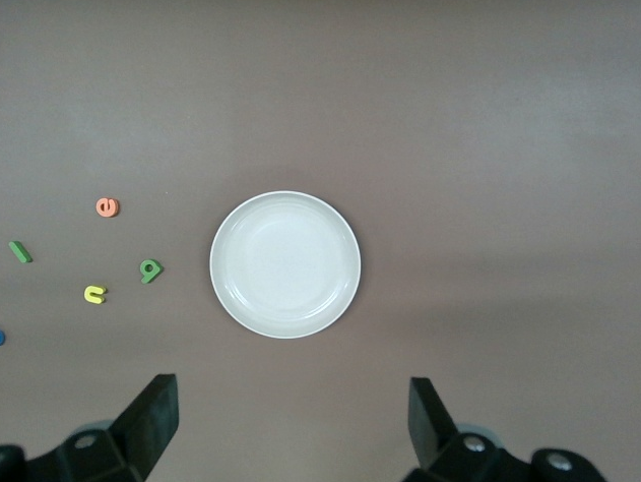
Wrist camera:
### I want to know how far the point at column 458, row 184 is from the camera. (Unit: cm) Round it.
53 cm

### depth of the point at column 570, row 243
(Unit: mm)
542 mm

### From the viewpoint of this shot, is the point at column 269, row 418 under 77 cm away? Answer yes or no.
yes

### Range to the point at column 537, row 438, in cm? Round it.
58 cm

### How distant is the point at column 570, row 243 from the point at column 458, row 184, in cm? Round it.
18 cm

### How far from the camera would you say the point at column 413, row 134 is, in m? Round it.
0.52 m

